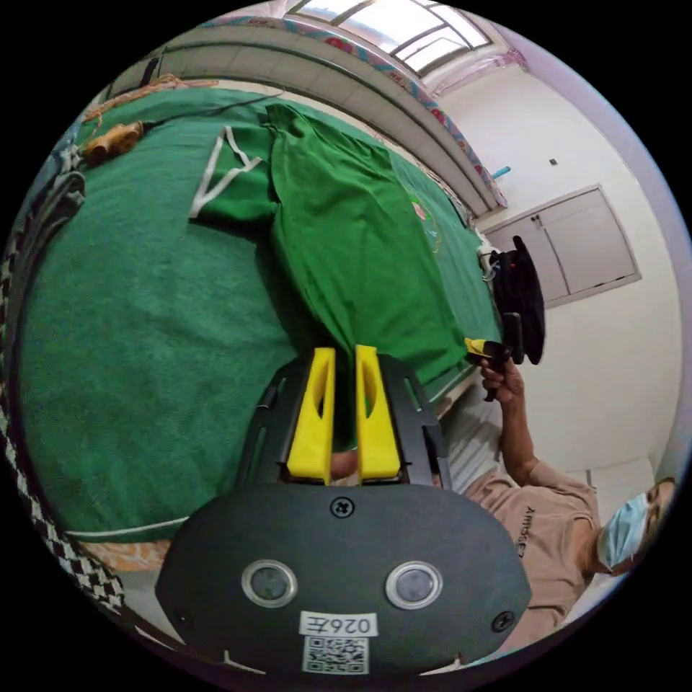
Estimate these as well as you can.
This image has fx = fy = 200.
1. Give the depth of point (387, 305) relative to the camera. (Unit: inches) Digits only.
11.8
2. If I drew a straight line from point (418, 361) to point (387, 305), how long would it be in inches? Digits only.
4.1
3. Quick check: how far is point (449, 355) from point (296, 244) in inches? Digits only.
13.6
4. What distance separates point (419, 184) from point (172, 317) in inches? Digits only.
35.9
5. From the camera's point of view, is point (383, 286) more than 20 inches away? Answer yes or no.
no
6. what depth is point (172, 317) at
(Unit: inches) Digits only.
5.4
